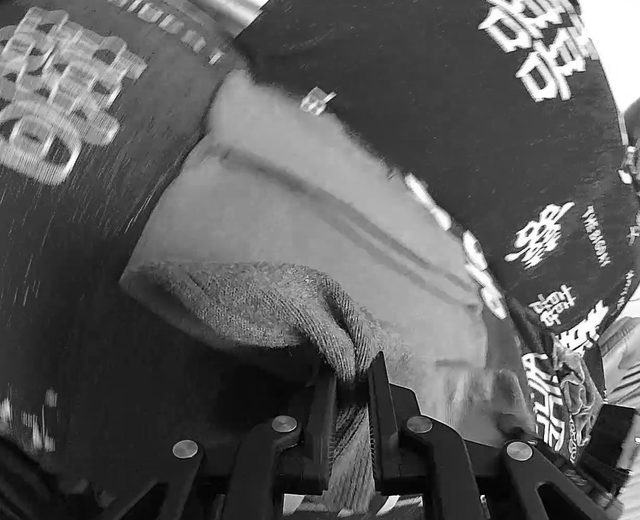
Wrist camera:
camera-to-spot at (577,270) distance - 715 millimetres
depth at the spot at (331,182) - 321 millimetres
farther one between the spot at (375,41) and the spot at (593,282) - the spot at (593,282)
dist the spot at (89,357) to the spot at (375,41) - 458 millimetres
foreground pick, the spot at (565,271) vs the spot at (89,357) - the spot at (89,357)
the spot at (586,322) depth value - 910 millimetres
